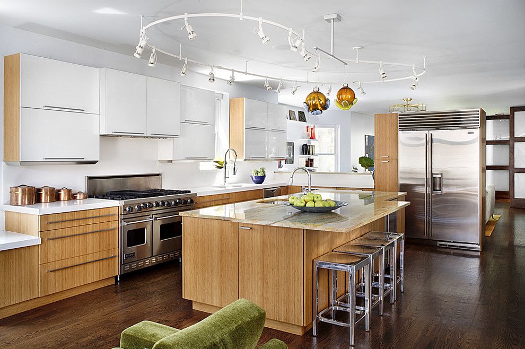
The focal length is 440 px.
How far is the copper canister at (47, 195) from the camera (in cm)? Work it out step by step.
Edge pixels: (36, 194), (56, 194)
Actual size ≈ 20.4 cm
Apparent size = 56 - 36 = 20 px
Depth = focal length * actual size / apparent size = 440 * 20.4 / 20 = 448.8 cm
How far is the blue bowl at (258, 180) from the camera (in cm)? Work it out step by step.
Edge pixels: (250, 176), (266, 176)
Actual size ≈ 26.7 cm
Apparent size = 266 - 250 = 16 px
Depth = focal length * actual size / apparent size = 440 * 26.7 / 16 = 734.2 cm
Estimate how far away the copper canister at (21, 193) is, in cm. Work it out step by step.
Edge pixels: (9, 195), (35, 195)
Actual size ≈ 24.6 cm
Apparent size = 35 - 9 = 26 px
Depth = focal length * actual size / apparent size = 440 * 24.6 / 26 = 416.3 cm
